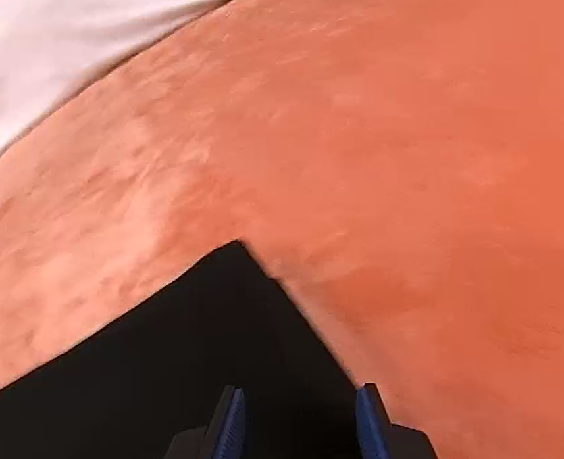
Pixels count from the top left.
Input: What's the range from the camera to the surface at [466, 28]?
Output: Maybe 36.2 cm.
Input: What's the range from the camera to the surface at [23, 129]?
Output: Maybe 81.5 cm.
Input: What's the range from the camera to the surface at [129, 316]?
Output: Maybe 22.5 cm.
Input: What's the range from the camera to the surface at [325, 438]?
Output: Maybe 12.9 cm.
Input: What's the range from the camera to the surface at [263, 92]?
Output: Maybe 39.1 cm.
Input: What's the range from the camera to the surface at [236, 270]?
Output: Maybe 21.4 cm.
